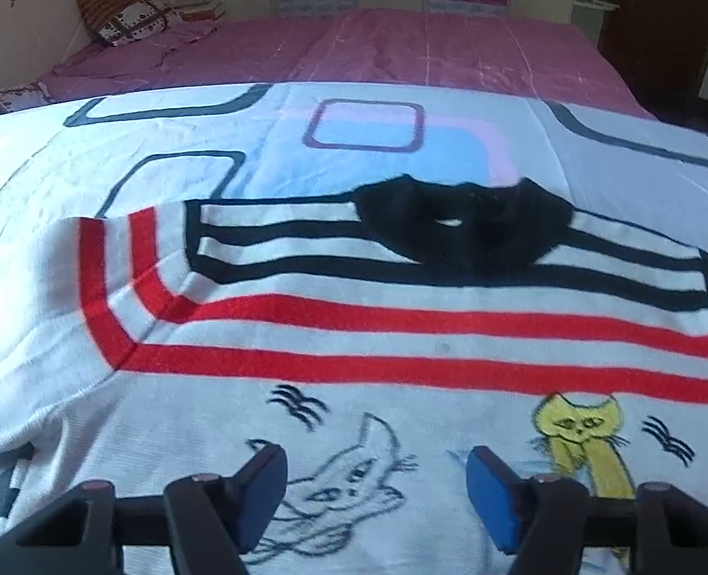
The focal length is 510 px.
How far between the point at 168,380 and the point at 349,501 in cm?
11.2

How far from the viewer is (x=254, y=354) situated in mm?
259

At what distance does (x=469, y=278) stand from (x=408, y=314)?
0.049 metres

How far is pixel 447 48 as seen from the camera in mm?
1370

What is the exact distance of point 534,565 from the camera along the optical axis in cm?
6.3

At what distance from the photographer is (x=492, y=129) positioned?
0.460 metres

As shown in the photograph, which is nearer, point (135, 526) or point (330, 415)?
point (135, 526)

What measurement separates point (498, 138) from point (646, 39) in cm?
303.9

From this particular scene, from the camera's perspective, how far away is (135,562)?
174mm

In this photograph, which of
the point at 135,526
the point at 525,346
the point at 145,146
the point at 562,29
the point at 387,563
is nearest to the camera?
the point at 135,526

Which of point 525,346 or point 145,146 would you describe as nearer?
point 525,346

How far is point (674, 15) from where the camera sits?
2.362 meters

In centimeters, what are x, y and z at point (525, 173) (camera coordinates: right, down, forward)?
(14.3, -9.9, 40.2)

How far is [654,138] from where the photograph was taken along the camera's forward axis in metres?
0.483

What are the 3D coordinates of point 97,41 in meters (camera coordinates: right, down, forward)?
(-0.984, -0.962, 1.585)

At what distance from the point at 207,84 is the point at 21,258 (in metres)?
1.179

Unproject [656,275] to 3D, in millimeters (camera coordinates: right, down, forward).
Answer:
(210, -13, 306)

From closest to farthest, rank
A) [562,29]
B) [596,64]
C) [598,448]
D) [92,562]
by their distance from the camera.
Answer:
1. [92,562]
2. [598,448]
3. [596,64]
4. [562,29]

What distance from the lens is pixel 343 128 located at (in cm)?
45.6

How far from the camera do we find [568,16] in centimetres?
217.6

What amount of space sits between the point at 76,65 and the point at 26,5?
0.310m

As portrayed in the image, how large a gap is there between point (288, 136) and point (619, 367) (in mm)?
339

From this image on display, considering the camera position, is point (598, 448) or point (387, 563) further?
point (598, 448)
